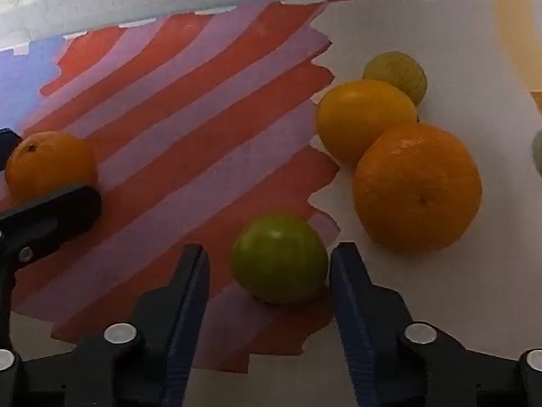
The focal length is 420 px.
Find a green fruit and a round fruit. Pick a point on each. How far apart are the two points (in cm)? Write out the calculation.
Green fruit: at (280, 258), depth ≈ 11.5 cm
Round fruit: at (415, 182), depth ≈ 11.2 cm
Offset across the image ≈ 4.3 cm
Depth offset = 11.5 - 11.2 = 0.3 cm
Straight-line distance = √(offset across the image² + depth offset²) = √(4.3² + 0.3²) = 4.3 cm
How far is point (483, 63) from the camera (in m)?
0.18
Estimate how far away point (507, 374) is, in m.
0.06
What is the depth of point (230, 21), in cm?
23.2
